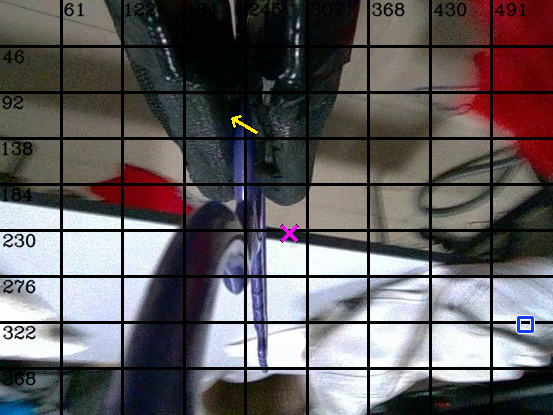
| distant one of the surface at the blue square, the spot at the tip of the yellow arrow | the surface at the blue square |
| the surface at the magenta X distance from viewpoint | 351 mm |
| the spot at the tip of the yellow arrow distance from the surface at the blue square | 402 mm |
